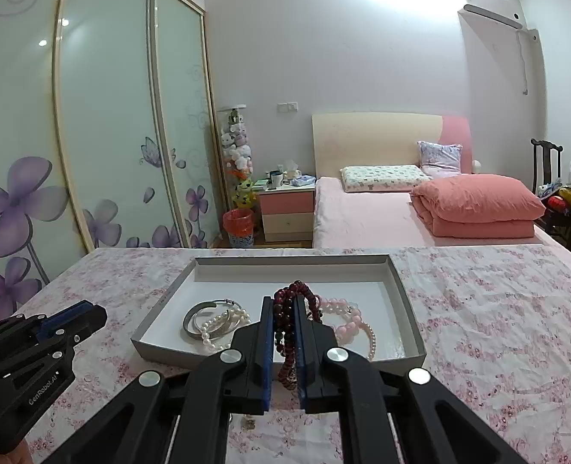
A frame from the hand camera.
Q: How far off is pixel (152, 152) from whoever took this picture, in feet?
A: approximately 5 ft
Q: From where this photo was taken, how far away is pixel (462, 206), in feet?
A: approximately 3 ft
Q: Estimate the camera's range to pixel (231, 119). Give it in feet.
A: approximately 7 ft
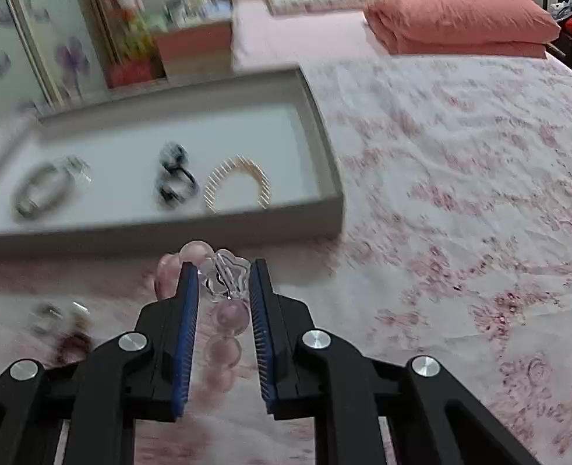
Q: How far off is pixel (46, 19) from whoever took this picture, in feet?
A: approximately 4 ft
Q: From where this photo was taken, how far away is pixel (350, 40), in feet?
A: approximately 4 ft
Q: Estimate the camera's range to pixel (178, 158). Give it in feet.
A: approximately 1 ft
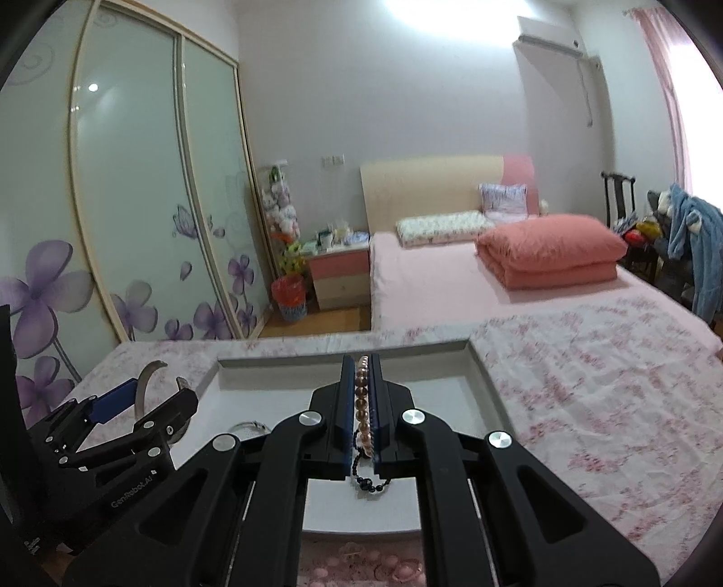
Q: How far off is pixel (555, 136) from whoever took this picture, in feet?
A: approximately 6 ft
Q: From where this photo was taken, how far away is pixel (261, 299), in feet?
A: approximately 7 ft
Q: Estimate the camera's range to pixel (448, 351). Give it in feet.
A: approximately 1 ft
